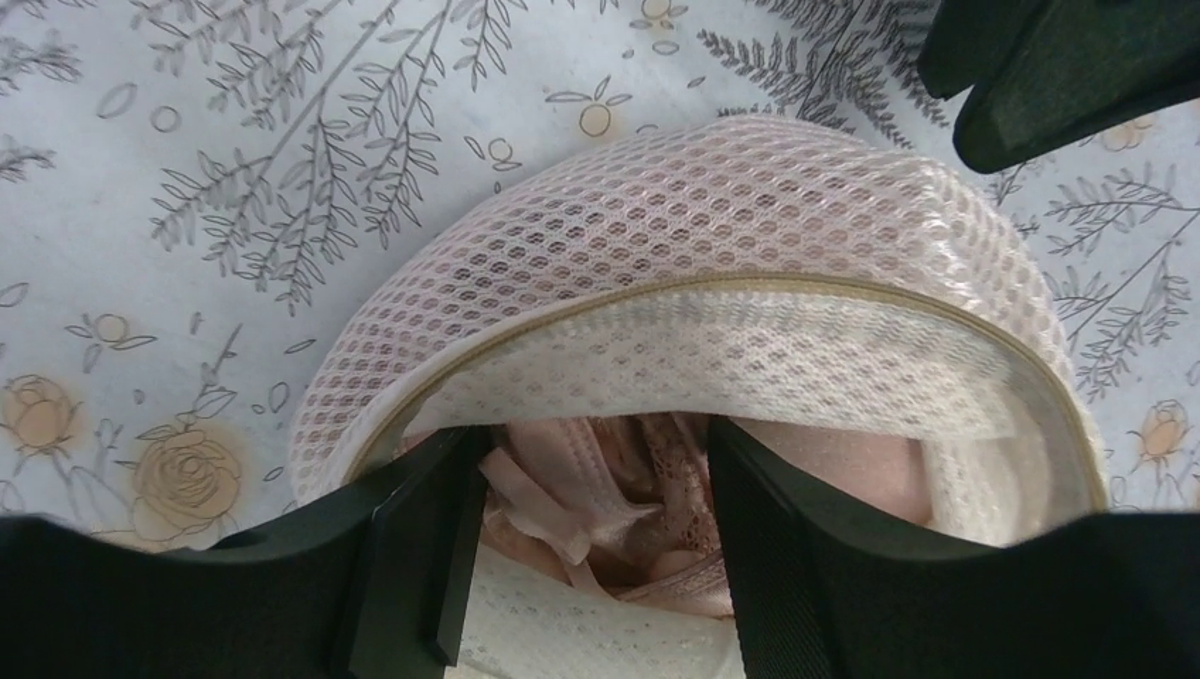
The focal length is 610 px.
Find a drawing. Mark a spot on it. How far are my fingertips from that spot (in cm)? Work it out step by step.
Where the fingertips would meet: pixel (594, 422), depth ~ 14.9 cm
Drawing: pixel (113, 105), depth ~ 14.7 cm
Forward = object depth - fingertip depth = 14.7 - 14.9 = -0.2 cm
Right of the fingertips ~ -11.8 cm
Down from the fingertips ~ -7.8 cm
Distance = sqrt(forward**2 + right**2 + down**2) = sqrt((-0.2)**2 + (-11.8)**2 + (-7.8)**2) = 14.1 cm
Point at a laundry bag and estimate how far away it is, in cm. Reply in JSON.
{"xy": [747, 269], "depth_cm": 10.8}
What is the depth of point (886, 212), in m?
0.110
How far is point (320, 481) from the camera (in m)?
0.129
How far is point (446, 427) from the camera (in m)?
0.125
